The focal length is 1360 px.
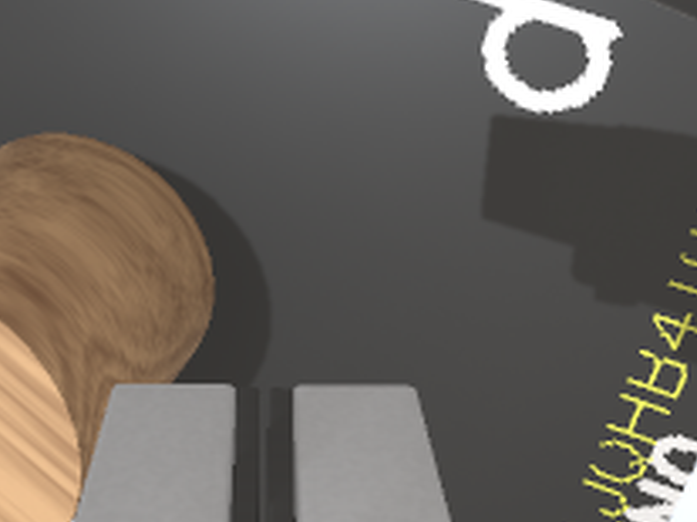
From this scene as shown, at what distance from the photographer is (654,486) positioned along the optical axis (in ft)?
0.632

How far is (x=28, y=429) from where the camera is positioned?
156 millimetres

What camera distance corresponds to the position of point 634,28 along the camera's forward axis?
0.166m

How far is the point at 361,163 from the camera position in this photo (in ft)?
0.600

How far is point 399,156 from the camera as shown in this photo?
0.181 meters
